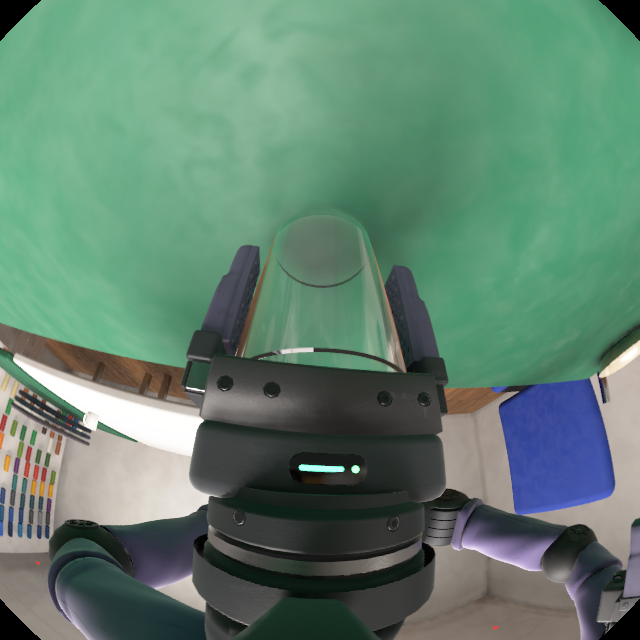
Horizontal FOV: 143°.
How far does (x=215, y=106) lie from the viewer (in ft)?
0.280

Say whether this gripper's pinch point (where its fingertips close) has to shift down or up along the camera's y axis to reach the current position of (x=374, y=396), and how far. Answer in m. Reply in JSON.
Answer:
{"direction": "down", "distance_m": 0.049}

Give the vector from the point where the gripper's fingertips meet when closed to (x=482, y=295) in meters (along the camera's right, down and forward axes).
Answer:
(0.135, 0.006, 0.059)

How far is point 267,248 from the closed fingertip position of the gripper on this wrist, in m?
0.052

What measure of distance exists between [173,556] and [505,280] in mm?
392

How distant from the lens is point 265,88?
0.081 meters

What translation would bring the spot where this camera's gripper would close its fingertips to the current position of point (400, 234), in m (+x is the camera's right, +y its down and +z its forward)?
(0.047, -0.026, 0.020)

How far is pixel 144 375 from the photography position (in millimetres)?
2260

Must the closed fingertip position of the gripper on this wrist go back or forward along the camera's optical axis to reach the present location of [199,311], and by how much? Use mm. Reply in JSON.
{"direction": "forward", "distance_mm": 83}

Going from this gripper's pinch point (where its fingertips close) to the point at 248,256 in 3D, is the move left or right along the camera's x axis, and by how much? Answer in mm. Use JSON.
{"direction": "left", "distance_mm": 36}

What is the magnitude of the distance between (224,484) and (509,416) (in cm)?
124.5

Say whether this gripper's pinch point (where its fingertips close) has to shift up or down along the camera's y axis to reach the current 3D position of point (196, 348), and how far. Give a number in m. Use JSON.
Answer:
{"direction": "down", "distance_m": 0.037}

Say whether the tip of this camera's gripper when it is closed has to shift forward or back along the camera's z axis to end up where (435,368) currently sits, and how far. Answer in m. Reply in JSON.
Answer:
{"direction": "back", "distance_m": 0.040}

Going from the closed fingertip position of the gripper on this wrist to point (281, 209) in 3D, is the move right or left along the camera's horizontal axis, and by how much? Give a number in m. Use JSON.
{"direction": "left", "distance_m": 0.025}

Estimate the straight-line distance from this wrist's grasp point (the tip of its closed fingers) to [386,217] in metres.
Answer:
0.050

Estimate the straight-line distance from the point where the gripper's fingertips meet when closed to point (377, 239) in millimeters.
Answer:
47

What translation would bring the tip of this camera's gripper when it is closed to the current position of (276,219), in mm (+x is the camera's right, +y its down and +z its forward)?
(-28, -32, 14)

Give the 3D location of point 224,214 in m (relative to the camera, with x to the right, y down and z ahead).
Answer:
(-0.057, -0.063, 0.137)

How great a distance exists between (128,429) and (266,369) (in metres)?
1.681

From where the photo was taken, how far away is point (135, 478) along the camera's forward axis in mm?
2077
